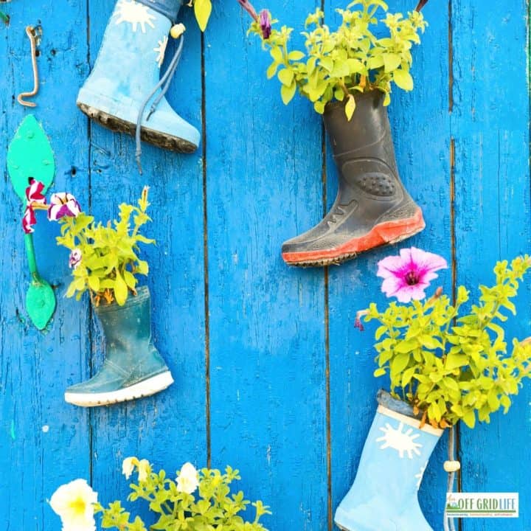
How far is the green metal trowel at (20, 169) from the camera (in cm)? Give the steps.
Endpoints: (30, 114), (32, 325)
Actual size ≈ 30.2 cm
Size in the image = √((32 - 30)² + (325 - 114)²) = 211 px
Focal length ≈ 1410 px
Distance = focal length · actual size / size in the image = 1410 · 30.2 / 211 = 201.8 cm
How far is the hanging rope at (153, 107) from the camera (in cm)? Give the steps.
Endpoints: (183, 33), (137, 168)
Actual size ≈ 20.0 cm
Size in the image = √((183 - 137)² + (168 - 33)²) = 143 px
Distance = focal length · actual size / size in the image = 1410 · 20.0 / 143 = 197.2 cm
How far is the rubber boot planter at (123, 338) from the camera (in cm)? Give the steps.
Endpoints: (64, 399), (169, 370)
Actual size ≈ 15.2 cm
Size in the image = √((169 - 64)² + (399 - 370)²) = 109 px
Distance = focal length · actual size / size in the image = 1410 · 15.2 / 109 = 196.6 cm
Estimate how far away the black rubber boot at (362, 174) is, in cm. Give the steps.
Endpoints: (326, 104), (374, 248)
Actual size ≈ 21.0 cm
Size in the image = √((374 - 326)² + (248 - 104)²) = 152 px
Distance = focal length · actual size / size in the image = 1410 · 21.0 / 152 = 194.8 cm
